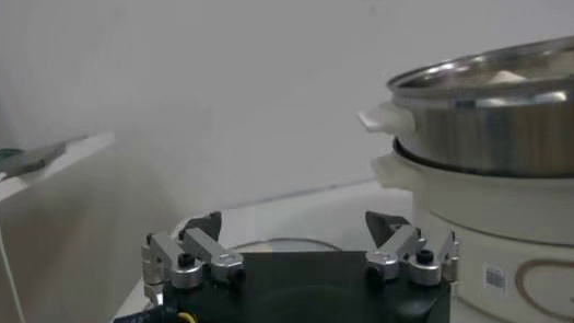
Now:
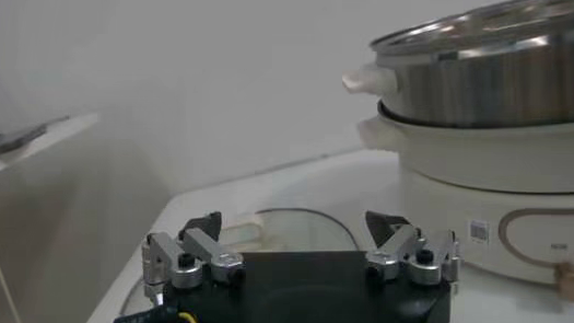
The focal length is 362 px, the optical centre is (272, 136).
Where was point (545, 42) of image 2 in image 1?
[563, 97]
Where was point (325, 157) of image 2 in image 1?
[336, 186]
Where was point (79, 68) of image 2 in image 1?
[99, 88]
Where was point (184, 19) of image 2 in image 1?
[204, 45]
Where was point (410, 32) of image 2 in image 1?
[427, 70]
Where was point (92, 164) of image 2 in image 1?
[105, 182]
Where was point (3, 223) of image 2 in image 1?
[14, 237]
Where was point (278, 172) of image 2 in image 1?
[288, 199]
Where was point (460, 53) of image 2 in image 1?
[478, 101]
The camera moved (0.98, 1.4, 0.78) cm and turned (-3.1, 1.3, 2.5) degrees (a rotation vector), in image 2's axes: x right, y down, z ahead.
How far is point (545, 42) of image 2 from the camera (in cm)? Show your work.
Same point in image 1: (563, 97)
Lens distortion: small
Corrected for the turn = (563, 97) rotated by (3.1, -1.3, -2.5) degrees = (550, 66)
Parallax in y = 66 − 42 = 24 px
Pixels from centre = 66 − 136 = -70 px
Depth = (focal length × move down − pixels from centre × move ahead) / parallax = (362 × 1.4 − (-70) × 0.78) / 24 = (506.8 − (-54.6)) / 24 = 561.4 / 24 = 23.4 cm
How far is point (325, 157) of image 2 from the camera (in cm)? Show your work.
Same point in image 1: (336, 186)
Lens distortion: small
Corrected for the turn = (336, 186) rotated by (3.1, -1.3, -2.5) degrees = (329, 163)
Parallax in y = 163 − 157 = 6 px, too small to triangulate
Depth ≈ 74.3 cm
